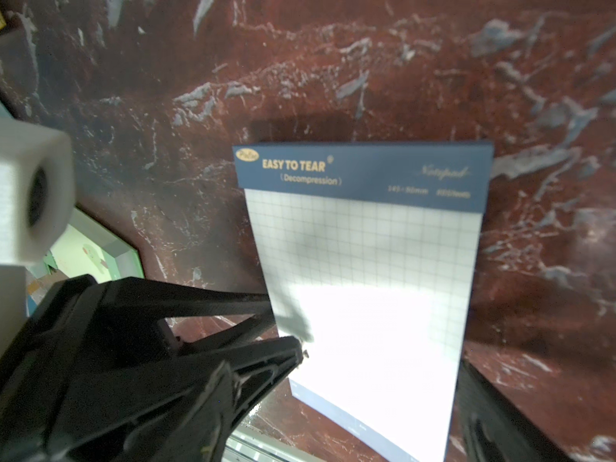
Q1. Tell me how far into the scene the dark blue header sits, measured from the camera.
A) 4.5 cm
B) 11.9 cm
C) 7.3 cm
A1. C) 7.3 cm

Q2. In order to align with the dark blue header, should the arm translate left or right?
A) left
B) right
A2. B) right

Q3. Figure out if the end effector must move up or down in its own image frame to point at the dark blue header.
A) down
B) up
A3. B) up

